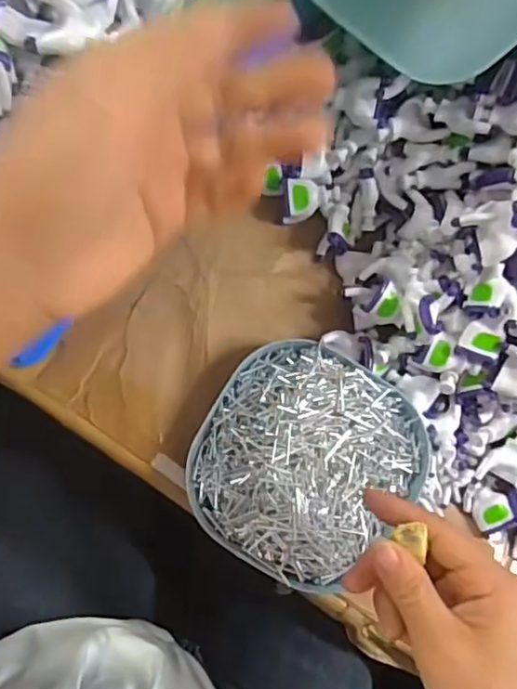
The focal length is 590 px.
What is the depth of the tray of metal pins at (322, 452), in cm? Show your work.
Edge pixels: (367, 369), (240, 559)
Actual size ≈ 14.9 cm
Size in the image = √((367 - 240)² + (559 - 369)²) = 229 px
Distance = focal length · actual size / size in the image = 590 · 14.9 / 229 = 38.4 cm
